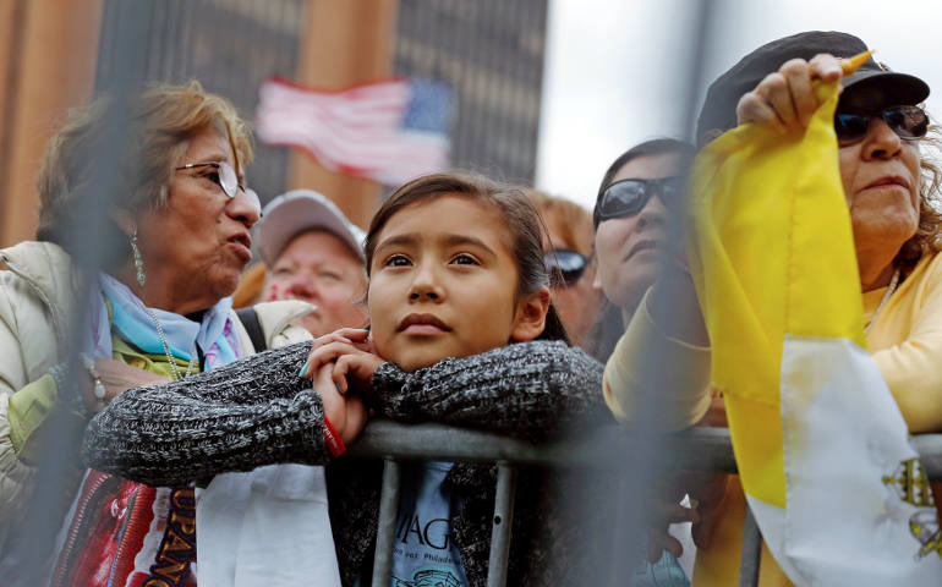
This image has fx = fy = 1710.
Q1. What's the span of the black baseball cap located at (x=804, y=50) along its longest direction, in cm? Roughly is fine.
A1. 25

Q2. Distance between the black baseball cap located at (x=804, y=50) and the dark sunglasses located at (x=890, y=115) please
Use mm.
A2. 127

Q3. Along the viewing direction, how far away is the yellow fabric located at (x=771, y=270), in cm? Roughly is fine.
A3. 174

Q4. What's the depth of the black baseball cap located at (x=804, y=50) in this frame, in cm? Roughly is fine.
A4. 204

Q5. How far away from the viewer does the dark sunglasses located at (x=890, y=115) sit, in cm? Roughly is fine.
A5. 203

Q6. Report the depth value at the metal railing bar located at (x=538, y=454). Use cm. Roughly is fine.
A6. 191

